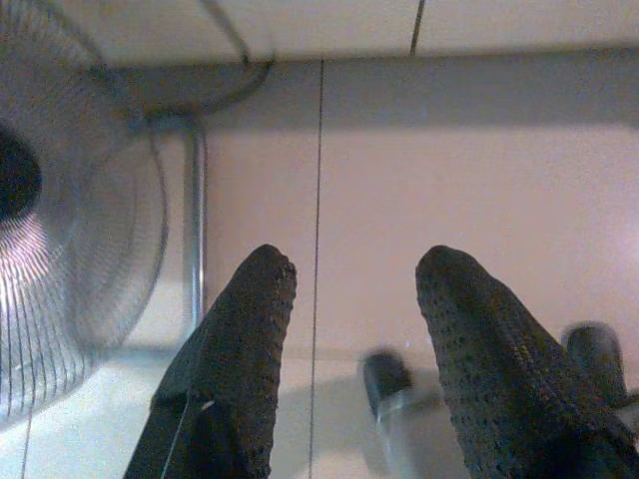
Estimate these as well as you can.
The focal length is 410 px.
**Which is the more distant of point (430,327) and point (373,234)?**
point (373,234)

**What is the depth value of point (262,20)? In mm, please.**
561 millimetres

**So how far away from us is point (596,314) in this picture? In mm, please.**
605 millimetres

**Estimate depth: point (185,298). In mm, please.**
681 millimetres

